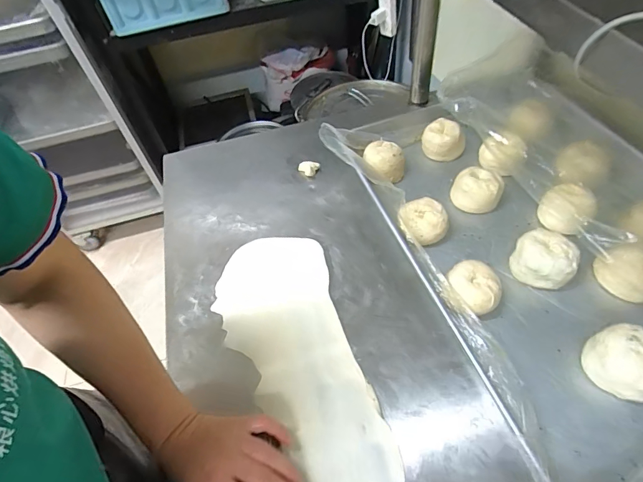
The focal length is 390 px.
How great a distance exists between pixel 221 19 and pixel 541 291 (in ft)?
4.24

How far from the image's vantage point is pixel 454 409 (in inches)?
17.12

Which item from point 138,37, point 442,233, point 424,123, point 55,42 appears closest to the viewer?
point 442,233

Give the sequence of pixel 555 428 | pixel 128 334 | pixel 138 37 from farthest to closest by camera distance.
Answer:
pixel 138 37 → pixel 555 428 → pixel 128 334

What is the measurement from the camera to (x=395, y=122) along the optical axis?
0.70 meters

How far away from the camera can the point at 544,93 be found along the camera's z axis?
2.148ft

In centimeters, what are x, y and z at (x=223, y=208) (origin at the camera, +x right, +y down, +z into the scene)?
(-17.1, -5.7, 68.0)

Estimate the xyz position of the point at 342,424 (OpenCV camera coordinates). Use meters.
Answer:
(0.024, 0.206, 0.437)

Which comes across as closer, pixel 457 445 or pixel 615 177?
pixel 457 445

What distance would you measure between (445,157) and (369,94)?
0.94 meters

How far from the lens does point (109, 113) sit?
137.1 centimetres

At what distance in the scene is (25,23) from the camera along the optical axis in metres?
1.11

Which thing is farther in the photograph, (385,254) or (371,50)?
(371,50)

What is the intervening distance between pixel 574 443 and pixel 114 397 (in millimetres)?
469

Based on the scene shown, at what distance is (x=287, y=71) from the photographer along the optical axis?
184.0 centimetres

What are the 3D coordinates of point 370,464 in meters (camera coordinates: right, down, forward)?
(0.052, 0.238, 0.414)

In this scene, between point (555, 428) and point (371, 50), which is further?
point (371, 50)

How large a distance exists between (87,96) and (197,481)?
135.0cm

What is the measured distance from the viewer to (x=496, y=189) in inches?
22.59

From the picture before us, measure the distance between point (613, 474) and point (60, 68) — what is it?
1560 millimetres

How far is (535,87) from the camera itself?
0.66 meters

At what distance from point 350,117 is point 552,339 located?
0.75 m

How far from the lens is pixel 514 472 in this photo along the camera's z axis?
0.40m
